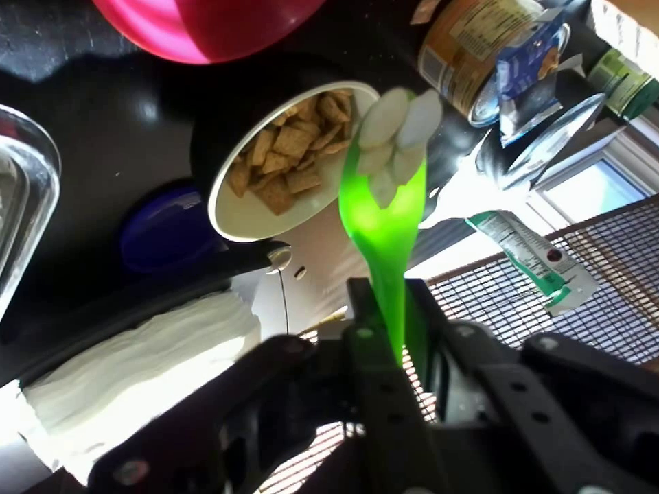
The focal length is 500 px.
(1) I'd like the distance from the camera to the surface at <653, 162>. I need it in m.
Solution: 1.946 metres
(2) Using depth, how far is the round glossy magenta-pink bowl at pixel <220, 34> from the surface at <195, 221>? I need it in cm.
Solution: 17.9 centimetres
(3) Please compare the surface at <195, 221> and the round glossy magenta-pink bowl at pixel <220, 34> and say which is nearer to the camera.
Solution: the round glossy magenta-pink bowl at pixel <220, 34>
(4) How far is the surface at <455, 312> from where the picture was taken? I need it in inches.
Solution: 53.7 inches
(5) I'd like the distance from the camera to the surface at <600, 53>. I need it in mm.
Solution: 587 millimetres
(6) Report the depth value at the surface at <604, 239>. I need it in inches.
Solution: 65.1 inches
